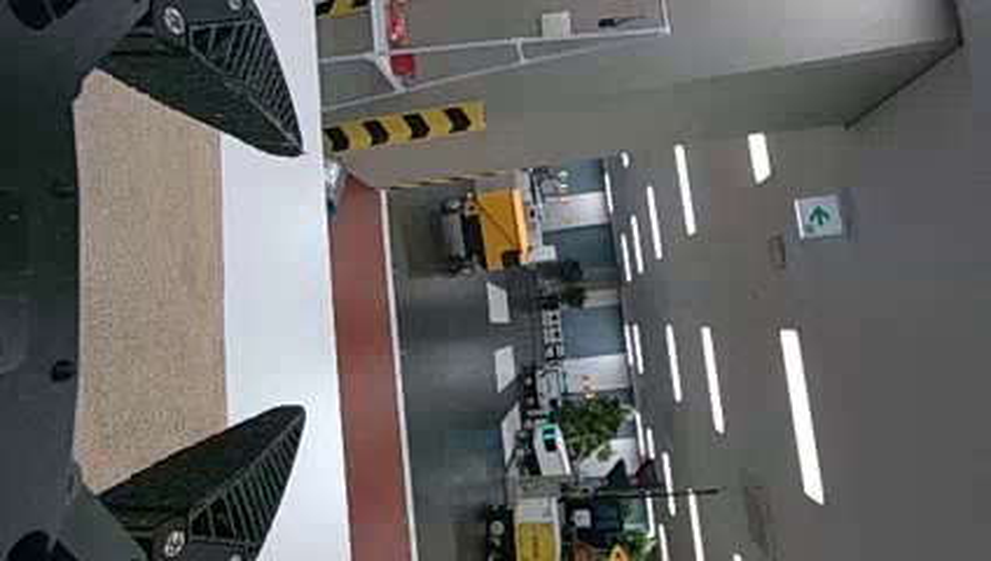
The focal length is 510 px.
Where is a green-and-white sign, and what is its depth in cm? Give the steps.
Location: (819, 216)
Opposite edges: (798, 219), (840, 214)
Size in pixels = √((840 - 798)² + (219 - 214)²) = 42 px
Physical size ≈ 22.6 cm
Distance = focal length · physical size / size in pixels = 510 · 22.6 / 42 = 274.4 cm
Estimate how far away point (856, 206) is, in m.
2.78
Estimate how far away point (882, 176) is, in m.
2.52
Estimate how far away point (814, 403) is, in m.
3.54
